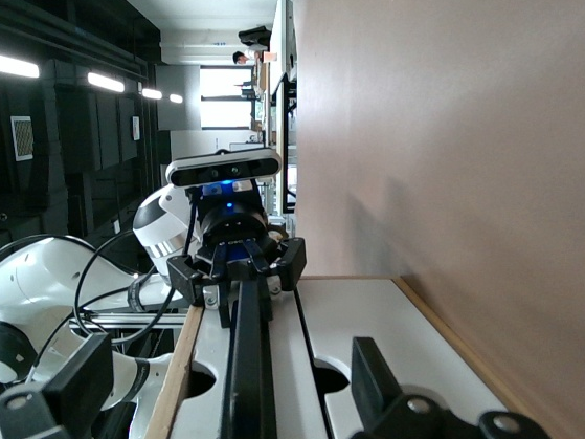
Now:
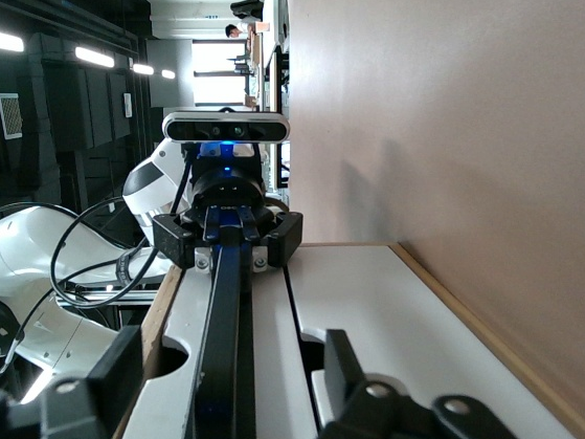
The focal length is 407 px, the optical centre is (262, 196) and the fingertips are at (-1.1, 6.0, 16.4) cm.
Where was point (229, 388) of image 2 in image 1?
[257, 407]
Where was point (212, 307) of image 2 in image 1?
[240, 337]
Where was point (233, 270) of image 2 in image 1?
[252, 301]
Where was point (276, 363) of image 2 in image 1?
[291, 387]
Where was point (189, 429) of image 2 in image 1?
out of view
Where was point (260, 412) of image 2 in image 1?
[280, 429]
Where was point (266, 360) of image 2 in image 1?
[283, 384]
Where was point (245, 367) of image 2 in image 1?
[268, 389]
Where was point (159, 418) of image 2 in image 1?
[195, 432]
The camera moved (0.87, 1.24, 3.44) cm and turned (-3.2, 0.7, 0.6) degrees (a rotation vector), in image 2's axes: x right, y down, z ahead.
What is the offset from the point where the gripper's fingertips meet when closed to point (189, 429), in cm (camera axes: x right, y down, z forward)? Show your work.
Match in image 1: out of view, so can't triangulate
Depth by eye ≈ 15.8 cm
Right of the camera = (x − centre x) × depth ÷ focal length = (189 − 262) × 15.8 ÷ 407 = -2.8 cm
Down from the camera = (y − centre y) × depth ÷ focal length = (429 − 196) × 15.8 ÷ 407 = 9.0 cm
Offset = (right, down, depth) − fingertips = (-2.8, 9.0, 15.8) − (-1.1, 6.0, 16.4) = (-1.7, 3.0, -0.6) cm
If I closed now, would that point be between the fingertips? no
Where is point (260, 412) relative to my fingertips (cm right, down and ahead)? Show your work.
Match in image 1: (280, 429)
Lens distortion: small
Corrected for the turn = (280, 429) rotated by (3.2, -0.7, -0.6) degrees = (277, 399)
Shift in x = 277 − 260 = 17 px
Pixels from centre = 277 − 262 = 15 px
Depth = (focal length × move right − pixels from centre × move ahead) ÷ shift = (407 × 0.87 − 15 × 3.44) ÷ 17 = (354.09 − 51.6) ÷ 17 = 302.49 ÷ 17 = 17.8 cm
Right of the camera = (x − centre x) × depth ÷ focal length = (260 − 262) × 17.8 ÷ 407 = -0.1 cm
Down from the camera = (y − centre y) × depth ÷ focal length = (412 − 196) × 17.8 ÷ 407 = 9.4 cm
Offset = (right, down, depth) − fingertips = (-0.1, 9.4, 17.8) − (-1.1, 6.0, 16.4) = (1.0, 3.4, 1.4) cm
If I closed now, would that point be between the fingertips? no
